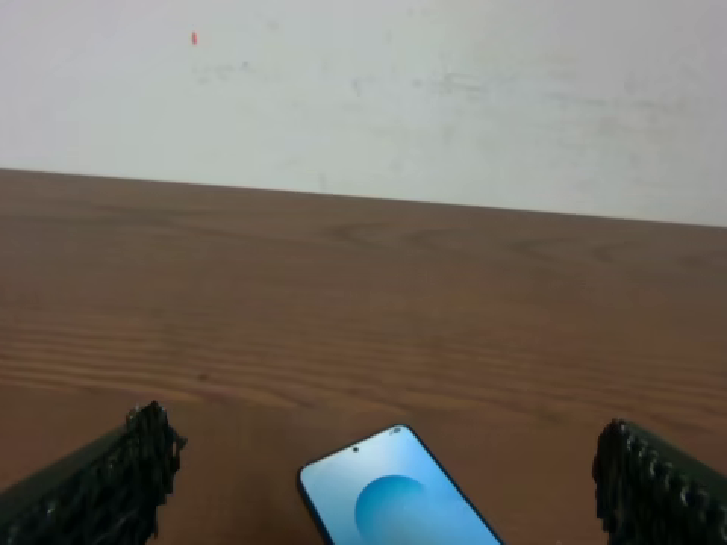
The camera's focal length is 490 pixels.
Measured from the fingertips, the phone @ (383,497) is one hundred eighty-two millimetres away.
